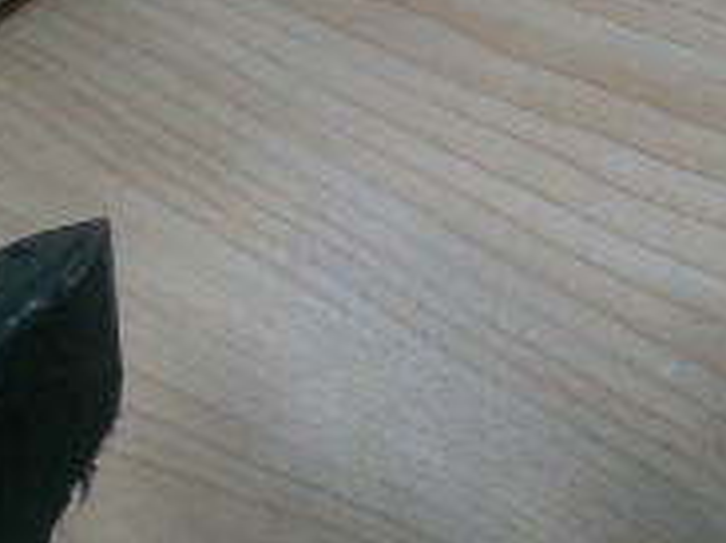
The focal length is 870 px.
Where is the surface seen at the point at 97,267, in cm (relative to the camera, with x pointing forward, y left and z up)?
(8.7, 2.7, 0.0)

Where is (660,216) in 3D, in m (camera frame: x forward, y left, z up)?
(0.144, -0.050, 0.009)

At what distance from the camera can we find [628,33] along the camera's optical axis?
172mm

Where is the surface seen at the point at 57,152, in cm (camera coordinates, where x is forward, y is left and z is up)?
(16.8, 6.0, 2.3)

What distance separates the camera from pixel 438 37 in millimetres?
177

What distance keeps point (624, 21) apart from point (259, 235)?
0.088 meters

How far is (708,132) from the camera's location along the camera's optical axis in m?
0.154

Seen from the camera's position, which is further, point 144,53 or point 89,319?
point 144,53

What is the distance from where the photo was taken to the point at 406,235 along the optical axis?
14.7 cm

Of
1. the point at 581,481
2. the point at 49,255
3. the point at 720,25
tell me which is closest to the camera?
the point at 49,255

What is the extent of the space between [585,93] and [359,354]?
70mm

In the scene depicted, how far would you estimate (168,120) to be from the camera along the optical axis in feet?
0.558

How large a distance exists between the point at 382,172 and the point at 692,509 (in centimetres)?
7.6

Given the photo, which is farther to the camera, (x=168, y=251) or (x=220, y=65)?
(x=220, y=65)

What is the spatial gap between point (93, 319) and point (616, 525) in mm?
73

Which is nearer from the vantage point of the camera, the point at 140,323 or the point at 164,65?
the point at 140,323

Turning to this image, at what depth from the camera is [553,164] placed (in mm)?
153

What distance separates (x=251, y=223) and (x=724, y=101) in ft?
0.294

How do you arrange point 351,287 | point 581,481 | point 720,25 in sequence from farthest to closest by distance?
point 720,25 → point 351,287 → point 581,481

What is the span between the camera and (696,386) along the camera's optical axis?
12.6cm

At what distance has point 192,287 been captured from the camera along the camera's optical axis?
0.476ft

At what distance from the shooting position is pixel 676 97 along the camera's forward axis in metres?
0.160

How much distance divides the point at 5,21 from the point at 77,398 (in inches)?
5.61
